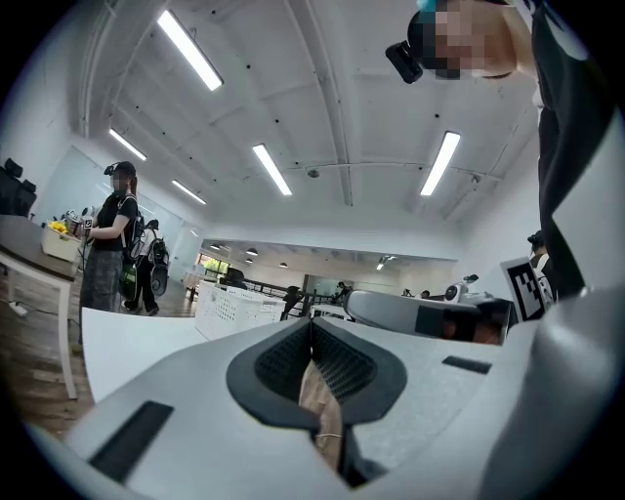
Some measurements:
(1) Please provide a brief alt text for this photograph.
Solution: Gripper view of a bright workspace
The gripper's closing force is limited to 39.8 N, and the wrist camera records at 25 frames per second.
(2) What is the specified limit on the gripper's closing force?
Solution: The gripper's closing force is limited to 39.8 N.
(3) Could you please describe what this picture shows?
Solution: The picture shows a wide-angle view past a gripper with black, textured jaws into a bright indoor workspace, where several people, some wearing head-mounted devices, are standing near tables and equipment.
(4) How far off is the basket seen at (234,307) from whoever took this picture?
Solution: around 0.44 meters
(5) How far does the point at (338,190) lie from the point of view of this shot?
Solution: around 3.60 meters
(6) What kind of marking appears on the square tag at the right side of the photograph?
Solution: The tag bears a black-and-white blocky pattern resembling a fiducial marker.
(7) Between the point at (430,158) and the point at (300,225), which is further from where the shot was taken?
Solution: the point at (300,225)
